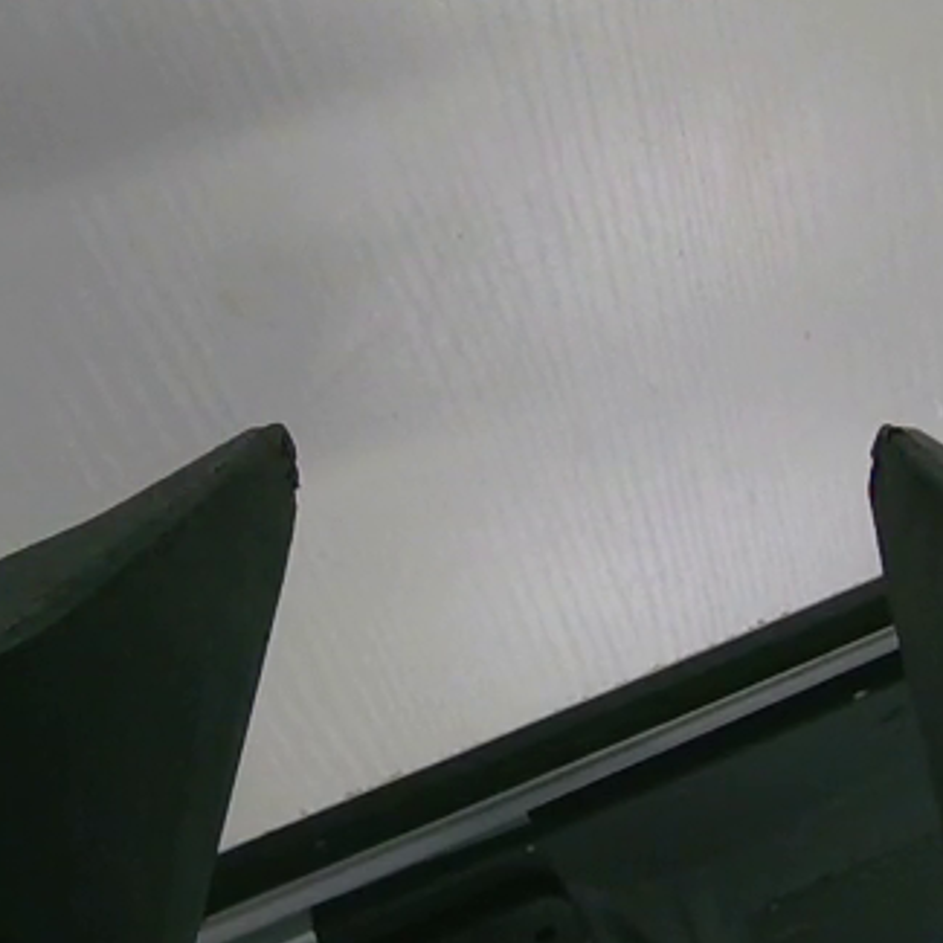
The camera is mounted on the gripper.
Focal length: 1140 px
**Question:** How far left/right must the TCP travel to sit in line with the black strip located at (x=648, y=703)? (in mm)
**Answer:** Right by 16 mm

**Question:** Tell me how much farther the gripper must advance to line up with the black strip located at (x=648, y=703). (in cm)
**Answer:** 3 cm

